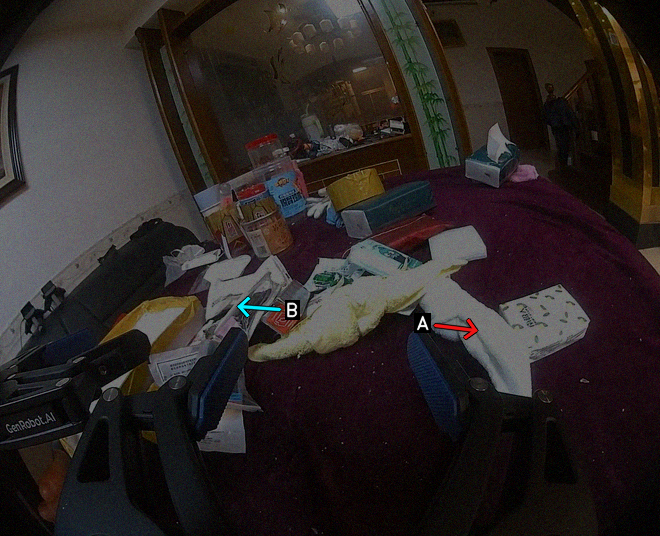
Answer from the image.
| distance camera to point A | 15.6 centimeters |
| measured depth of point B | 22.6 centimeters |
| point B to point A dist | 19.9 centimeters |
